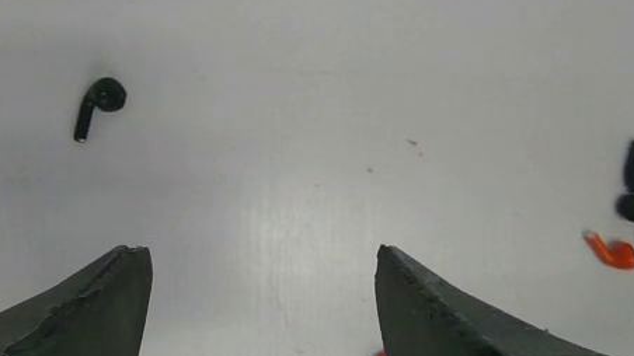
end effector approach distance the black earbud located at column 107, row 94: 11 centimeters.
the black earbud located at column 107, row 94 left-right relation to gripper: Left.
